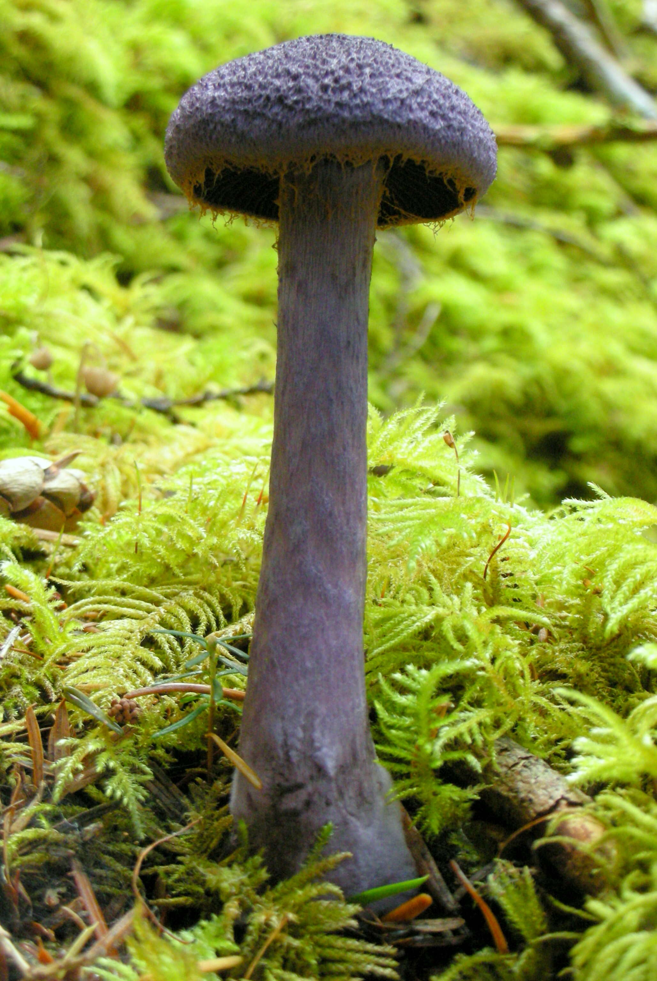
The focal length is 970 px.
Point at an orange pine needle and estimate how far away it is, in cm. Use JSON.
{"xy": [484, 908], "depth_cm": 13.5}
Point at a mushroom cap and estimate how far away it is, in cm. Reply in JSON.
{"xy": [332, 125], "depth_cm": 12.9}
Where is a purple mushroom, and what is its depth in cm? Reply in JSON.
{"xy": [313, 576], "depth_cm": 14.6}
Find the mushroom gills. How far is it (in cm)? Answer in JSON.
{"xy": [393, 206], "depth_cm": 16.7}
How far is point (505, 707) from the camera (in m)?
0.15
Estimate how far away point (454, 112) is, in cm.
13.5
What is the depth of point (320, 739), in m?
0.14
